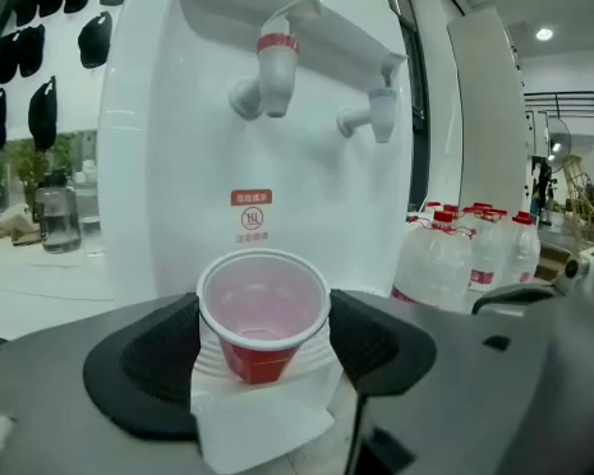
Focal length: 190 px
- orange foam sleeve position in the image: No orange foam sleeve visible.
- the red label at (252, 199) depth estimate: 14.6 centimetres.
